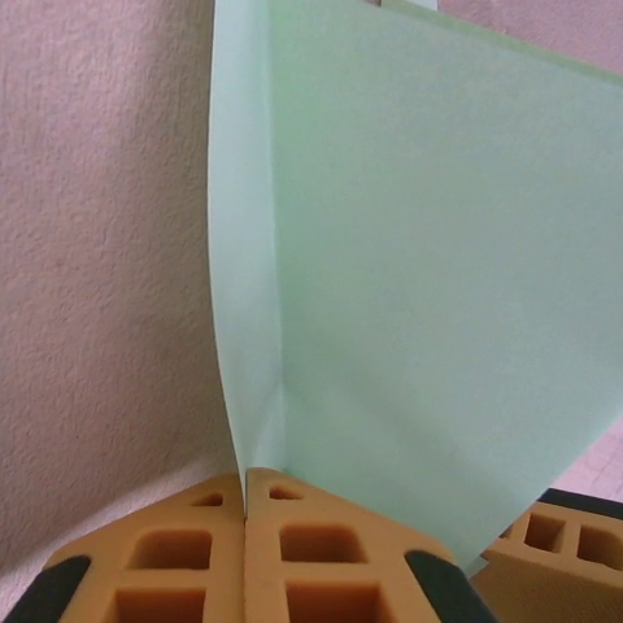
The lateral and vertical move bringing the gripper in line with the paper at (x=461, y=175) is 1.5 inches to the right and 2.1 inches up.
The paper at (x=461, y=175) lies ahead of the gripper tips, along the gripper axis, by 0.9 inches.
